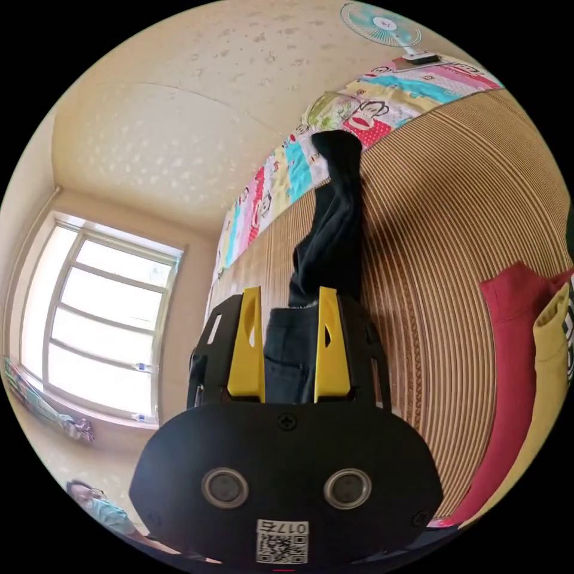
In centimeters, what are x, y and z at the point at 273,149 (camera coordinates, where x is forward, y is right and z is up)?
(94.6, -10.5, 103.1)

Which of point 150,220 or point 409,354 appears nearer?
point 409,354

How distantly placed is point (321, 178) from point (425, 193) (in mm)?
361

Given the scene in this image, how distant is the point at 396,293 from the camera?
0.783 ft

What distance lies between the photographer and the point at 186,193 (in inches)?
48.01

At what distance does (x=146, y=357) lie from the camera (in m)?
1.177

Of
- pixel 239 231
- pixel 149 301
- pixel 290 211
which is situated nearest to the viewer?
pixel 290 211

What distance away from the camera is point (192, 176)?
1.066 meters

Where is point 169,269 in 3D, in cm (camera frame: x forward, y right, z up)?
(166.1, -137.9, 27.2)

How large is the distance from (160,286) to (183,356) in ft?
2.631

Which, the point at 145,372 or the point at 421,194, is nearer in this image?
the point at 421,194

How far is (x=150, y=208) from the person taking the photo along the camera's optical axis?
1.273 m

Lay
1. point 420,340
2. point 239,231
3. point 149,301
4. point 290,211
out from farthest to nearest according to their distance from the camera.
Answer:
1. point 149,301
2. point 239,231
3. point 290,211
4. point 420,340

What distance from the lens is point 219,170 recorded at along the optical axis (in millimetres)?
1071

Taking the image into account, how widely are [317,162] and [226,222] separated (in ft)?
3.527

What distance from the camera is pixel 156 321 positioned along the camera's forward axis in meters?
1.364

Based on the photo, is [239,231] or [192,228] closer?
[239,231]

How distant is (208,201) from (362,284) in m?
1.624

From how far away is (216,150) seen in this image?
35.55 inches

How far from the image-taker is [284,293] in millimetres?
465

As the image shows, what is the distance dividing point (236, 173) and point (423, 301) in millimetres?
1476

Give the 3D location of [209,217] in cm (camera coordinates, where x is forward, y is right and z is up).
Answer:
(154.2, -82.1, 79.3)

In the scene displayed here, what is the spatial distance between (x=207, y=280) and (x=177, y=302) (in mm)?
386
